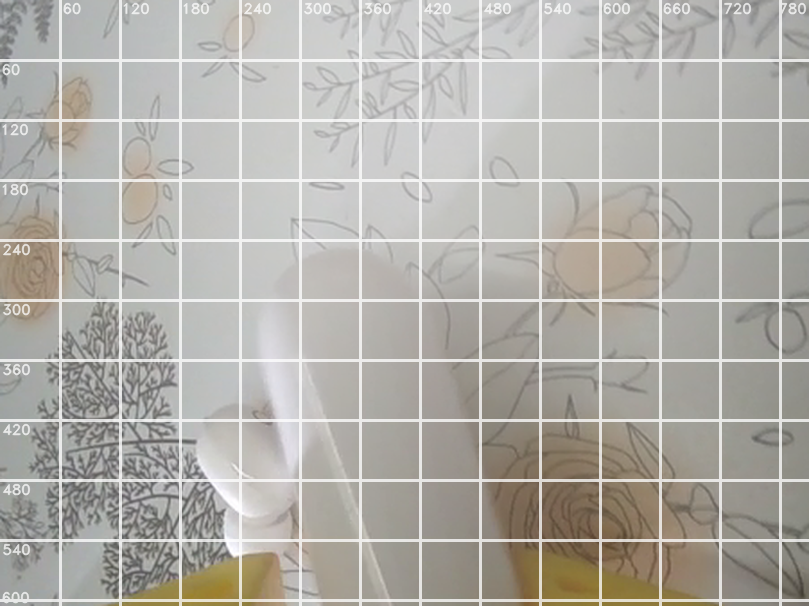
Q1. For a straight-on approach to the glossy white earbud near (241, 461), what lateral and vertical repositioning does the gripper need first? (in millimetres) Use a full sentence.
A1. For a straight-on approach to the glossy white earbud near (241, 461), shift the end effector 25 mm to the left and 1 mm up.

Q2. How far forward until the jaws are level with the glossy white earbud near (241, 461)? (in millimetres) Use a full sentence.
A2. The glossy white earbud near (241, 461) lies ahead of the gripper tips, along the gripper axis, by 27 mm.

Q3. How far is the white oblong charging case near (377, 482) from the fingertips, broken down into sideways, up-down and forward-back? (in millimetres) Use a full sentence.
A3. In the tool frame, the white oblong charging case near (377, 482) is offset from the fingertips by 2 mm to the left, 19 mm up and 2 mm back.

